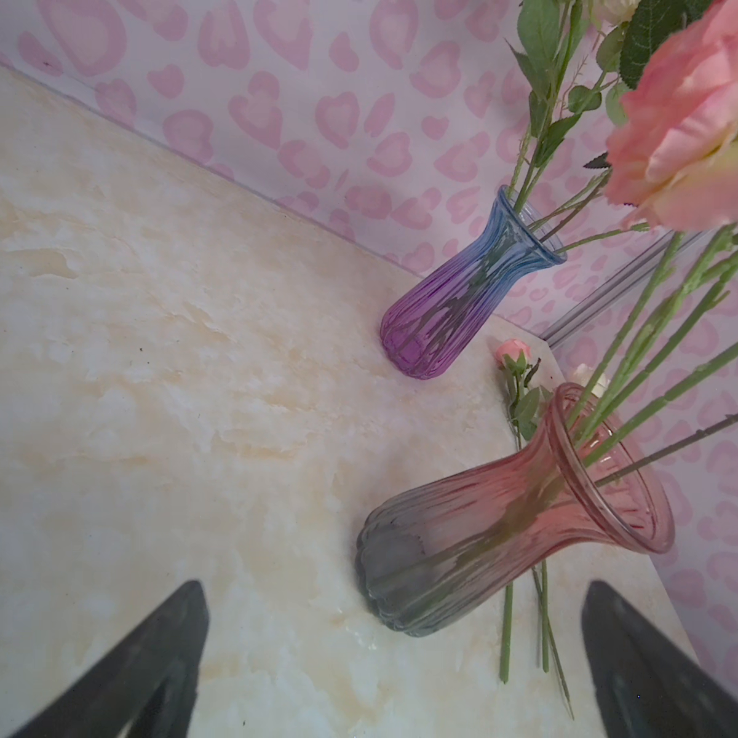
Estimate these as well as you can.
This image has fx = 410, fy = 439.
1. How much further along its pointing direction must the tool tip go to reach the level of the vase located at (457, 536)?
Looks like 14.5 cm.
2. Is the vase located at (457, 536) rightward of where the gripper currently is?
Yes.
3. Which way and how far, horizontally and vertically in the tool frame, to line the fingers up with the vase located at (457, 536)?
Move 4.9 cm to the right and 13.7 cm down.
